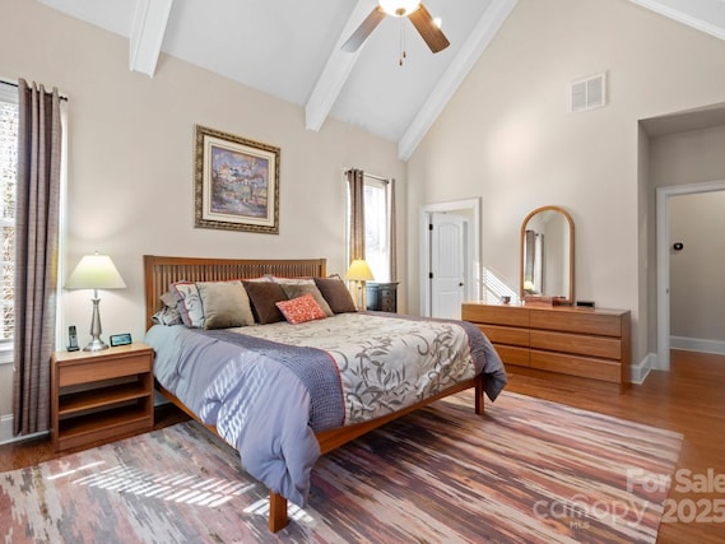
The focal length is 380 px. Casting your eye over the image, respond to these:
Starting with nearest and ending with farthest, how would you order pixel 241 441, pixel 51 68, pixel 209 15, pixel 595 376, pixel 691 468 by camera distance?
pixel 241 441, pixel 691 468, pixel 51 68, pixel 209 15, pixel 595 376

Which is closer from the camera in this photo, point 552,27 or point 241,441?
point 241,441

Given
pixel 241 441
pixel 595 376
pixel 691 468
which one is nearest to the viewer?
pixel 241 441

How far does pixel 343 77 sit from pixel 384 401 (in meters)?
3.60

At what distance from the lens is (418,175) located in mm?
5895

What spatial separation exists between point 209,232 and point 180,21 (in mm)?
1837

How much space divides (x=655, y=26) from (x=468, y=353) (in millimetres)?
3909

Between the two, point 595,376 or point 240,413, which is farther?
point 595,376

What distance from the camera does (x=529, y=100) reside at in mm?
4775

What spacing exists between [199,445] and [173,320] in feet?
3.26

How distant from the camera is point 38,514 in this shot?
5.86ft

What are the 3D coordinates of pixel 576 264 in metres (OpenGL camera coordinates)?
(2.48, 0.09, -4.50)

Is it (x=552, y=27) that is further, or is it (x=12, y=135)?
(x=552, y=27)

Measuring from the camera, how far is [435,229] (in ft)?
19.5

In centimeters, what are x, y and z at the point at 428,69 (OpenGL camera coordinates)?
(88, 271, -509)

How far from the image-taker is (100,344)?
2.72 metres

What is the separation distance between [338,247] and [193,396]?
9.79ft

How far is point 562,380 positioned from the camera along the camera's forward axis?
4.04m

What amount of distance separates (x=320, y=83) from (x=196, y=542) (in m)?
4.34

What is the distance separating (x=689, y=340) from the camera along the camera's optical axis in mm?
5442

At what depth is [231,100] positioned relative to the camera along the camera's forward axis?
12.6ft

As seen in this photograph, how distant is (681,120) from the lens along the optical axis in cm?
403

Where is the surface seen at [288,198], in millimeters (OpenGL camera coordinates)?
(-869, 863, -4395)
